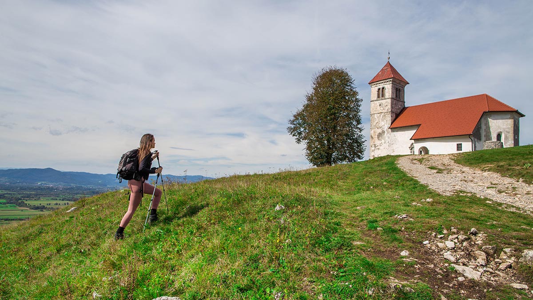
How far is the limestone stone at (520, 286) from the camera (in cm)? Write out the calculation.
Edges: (510, 285), (528, 287)
Actual size ≈ 25.8 cm
Apparent size = √((528 - 510)² + (287 - 285)²) = 18 px
Focal length ≈ 290 px
Depth = focal length · actual size / apparent size = 290 · 25.8 / 18 = 415.7 cm
